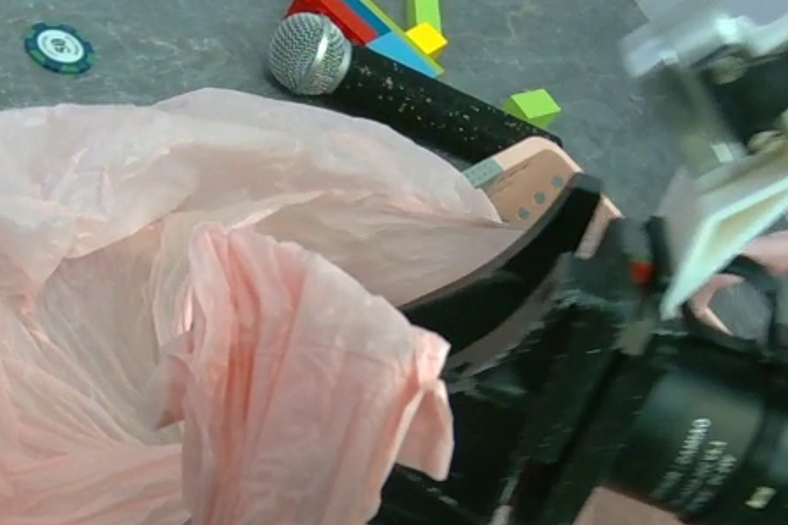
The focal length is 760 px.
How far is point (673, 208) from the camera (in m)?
0.196
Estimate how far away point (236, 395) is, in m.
0.083
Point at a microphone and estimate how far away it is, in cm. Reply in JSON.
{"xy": [381, 92], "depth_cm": 51.4}
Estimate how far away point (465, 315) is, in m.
0.263
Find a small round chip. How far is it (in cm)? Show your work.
Pixel: (60, 51)
Edges: (27, 48), (92, 48)
Apparent size = 92 - 27 = 65 px
Physical size ≈ 3.8 cm
Distance from the camera = focal length · physical size / apparent size = 760 · 3.8 / 65 = 44.4 cm
